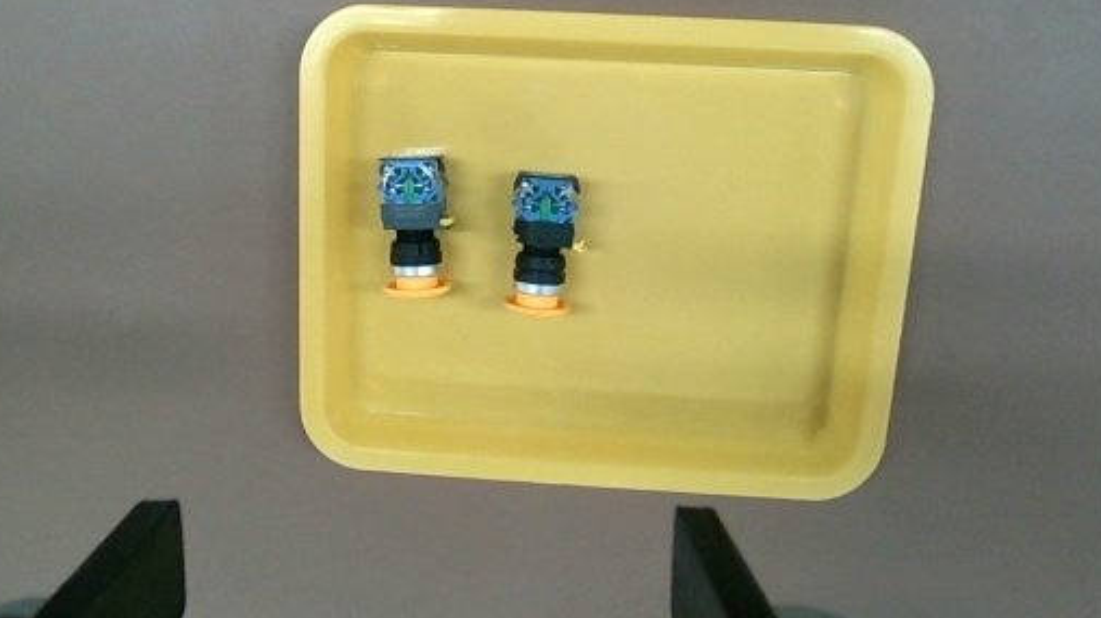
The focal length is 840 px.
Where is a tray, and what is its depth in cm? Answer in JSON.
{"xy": [744, 155], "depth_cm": 47.0}
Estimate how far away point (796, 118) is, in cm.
46.4
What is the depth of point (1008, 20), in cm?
44.7
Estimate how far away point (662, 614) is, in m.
0.525
